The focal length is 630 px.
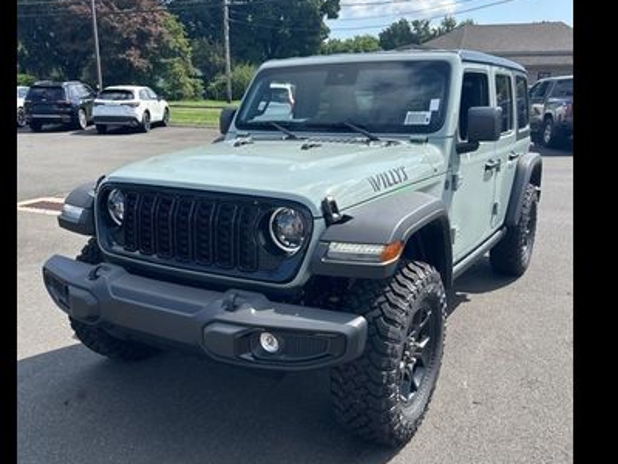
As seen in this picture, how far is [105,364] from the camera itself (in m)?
3.95

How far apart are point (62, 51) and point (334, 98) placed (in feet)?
136

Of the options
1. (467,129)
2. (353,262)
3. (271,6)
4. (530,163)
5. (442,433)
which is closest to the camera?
(353,262)

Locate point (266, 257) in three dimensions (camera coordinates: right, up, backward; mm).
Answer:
(-193, -116, -2857)

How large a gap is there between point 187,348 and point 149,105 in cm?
2109

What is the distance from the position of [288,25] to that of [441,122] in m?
64.7

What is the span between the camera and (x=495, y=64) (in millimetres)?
4801

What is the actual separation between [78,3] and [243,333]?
42.1 meters

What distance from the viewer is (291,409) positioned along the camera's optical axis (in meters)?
3.44

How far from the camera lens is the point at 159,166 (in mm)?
3357

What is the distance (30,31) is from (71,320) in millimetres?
47631

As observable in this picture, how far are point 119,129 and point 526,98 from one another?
1861 cm

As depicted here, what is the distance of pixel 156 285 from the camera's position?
289 centimetres

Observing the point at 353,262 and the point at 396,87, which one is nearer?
the point at 353,262

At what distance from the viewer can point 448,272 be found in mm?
3569

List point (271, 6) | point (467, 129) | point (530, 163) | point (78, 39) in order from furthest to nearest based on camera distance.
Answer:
point (271, 6) > point (78, 39) > point (530, 163) > point (467, 129)

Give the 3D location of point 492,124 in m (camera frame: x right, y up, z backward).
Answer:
(1.04, 0.61, -3.63)

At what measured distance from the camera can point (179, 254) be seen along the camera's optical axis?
3034 millimetres

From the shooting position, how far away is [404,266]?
3.08 m

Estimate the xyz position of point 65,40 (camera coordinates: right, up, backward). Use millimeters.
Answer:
(-15274, 11965, -39669)

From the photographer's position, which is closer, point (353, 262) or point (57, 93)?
point (353, 262)

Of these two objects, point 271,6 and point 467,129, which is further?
point 271,6

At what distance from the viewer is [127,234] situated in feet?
10.6
